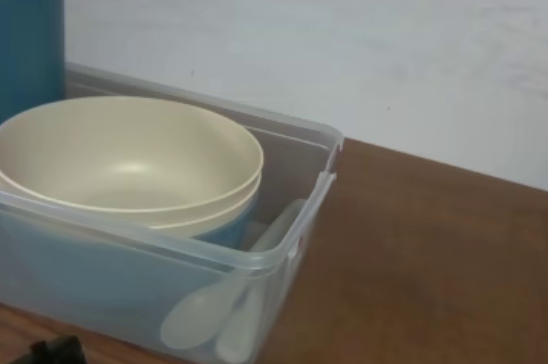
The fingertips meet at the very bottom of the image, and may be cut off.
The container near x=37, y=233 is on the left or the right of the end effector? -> left
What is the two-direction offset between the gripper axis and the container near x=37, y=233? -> left: 155 mm / down: 63 mm
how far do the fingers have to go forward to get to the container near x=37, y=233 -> 154 mm
